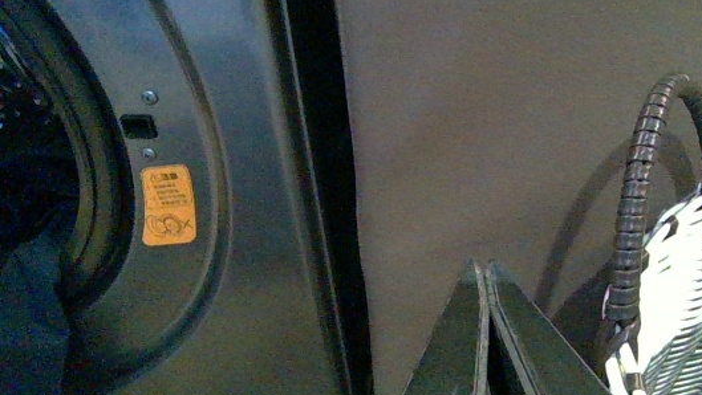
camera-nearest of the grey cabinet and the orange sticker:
The grey cabinet
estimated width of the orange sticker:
0.036 m
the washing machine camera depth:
0.303 m
